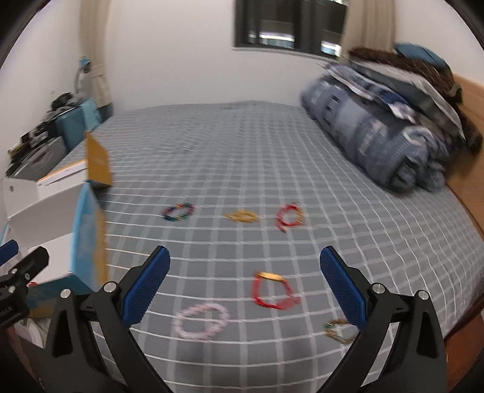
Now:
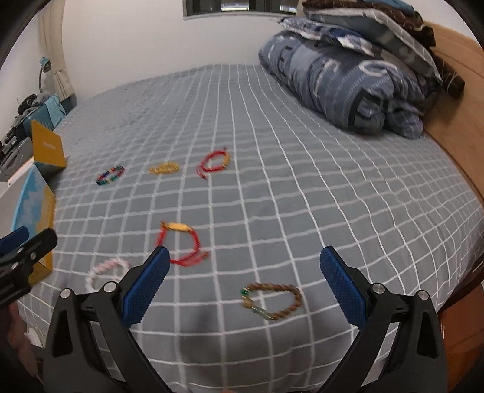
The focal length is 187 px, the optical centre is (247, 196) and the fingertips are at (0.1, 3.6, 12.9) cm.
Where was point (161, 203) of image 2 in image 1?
[247, 252]
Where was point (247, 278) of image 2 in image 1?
[328, 316]
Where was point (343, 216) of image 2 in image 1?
[388, 268]
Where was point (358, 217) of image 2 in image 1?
[396, 268]
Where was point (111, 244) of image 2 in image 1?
[198, 287]
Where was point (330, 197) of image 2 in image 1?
[379, 254]
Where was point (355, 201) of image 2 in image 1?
[396, 257]
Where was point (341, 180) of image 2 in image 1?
[386, 238]
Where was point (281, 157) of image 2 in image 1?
[341, 217]
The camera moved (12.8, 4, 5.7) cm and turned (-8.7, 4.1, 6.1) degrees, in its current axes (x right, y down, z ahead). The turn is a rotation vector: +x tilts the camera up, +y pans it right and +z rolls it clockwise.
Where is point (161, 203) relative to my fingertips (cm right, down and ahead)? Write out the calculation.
Same point in image 1: (247, 252)
Lens distortion: too large to triangulate
Depth ≈ 28.4 cm
Right of the camera ≈ -14.2 cm
Down from the camera ≈ 1.1 cm
Offset = (right, down, depth) − fingertips = (-14.2, 1.1, 28.4) − (0.1, 3.6, 12.9) = (-14.3, -2.5, 15.5) cm
Between the fingers? no
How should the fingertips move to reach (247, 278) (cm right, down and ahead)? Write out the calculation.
Same point in image 1: (328, 316)
Lens distortion: too large to triangulate
Depth ≈ 20.7 cm
Right of the camera ≈ 0.0 cm
Down from the camera ≈ 9.8 cm
Offset = (right, down, depth) − fingertips = (0.0, 9.8, 20.7) − (0.1, 3.6, 12.9) = (-0.1, 6.2, 7.8) cm
Between the fingers? no
